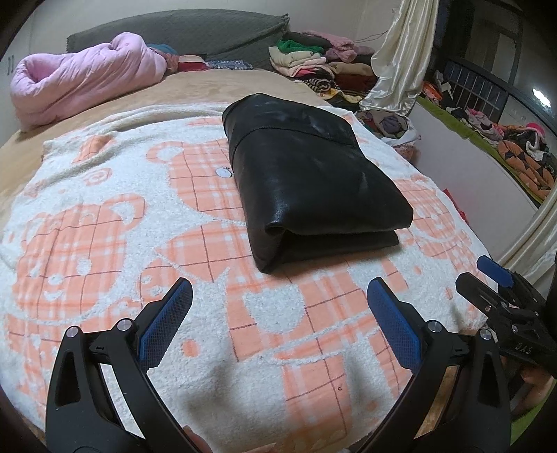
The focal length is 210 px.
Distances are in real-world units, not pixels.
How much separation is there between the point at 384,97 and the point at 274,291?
6.245 ft

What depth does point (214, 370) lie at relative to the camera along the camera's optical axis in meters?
0.14

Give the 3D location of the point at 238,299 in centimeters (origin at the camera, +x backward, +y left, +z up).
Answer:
(-19.7, 3.9, -7.6)

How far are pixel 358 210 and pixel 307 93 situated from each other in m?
1.00

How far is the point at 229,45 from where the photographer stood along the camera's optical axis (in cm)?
138.1

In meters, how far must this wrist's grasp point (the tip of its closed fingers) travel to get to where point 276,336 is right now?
0.09

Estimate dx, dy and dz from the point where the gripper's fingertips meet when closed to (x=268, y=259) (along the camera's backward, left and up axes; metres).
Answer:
(-0.084, 0.010, -0.004)

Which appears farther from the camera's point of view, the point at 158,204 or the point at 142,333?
the point at 158,204

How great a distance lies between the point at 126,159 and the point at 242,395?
41.5 cm

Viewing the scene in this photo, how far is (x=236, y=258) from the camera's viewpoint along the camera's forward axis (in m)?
0.23

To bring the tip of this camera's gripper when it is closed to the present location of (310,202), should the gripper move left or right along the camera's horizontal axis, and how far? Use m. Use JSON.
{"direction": "right", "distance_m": 0.029}

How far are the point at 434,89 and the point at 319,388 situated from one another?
229.0 cm

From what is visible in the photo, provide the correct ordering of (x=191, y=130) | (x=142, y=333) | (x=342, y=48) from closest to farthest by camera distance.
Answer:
(x=142, y=333)
(x=191, y=130)
(x=342, y=48)

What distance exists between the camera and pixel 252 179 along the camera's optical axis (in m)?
0.22

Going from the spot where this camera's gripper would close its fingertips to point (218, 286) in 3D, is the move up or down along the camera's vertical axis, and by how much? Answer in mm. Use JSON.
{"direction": "down", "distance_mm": 31}

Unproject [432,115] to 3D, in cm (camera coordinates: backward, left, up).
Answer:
(-129.9, -130.4, 89.5)

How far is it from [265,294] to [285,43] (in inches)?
73.08

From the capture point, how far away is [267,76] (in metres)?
1.24

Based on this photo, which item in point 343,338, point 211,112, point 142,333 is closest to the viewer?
point 142,333

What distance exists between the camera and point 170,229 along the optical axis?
0.783 feet

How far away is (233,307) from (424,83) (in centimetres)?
221.4

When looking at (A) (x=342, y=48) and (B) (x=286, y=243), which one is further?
(A) (x=342, y=48)

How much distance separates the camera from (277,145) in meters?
0.24

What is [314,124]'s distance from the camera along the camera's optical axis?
0.30m

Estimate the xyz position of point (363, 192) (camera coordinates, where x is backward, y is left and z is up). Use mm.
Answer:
(-223, -95, 31)

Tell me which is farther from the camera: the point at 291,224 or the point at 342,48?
the point at 342,48

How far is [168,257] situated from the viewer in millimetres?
211
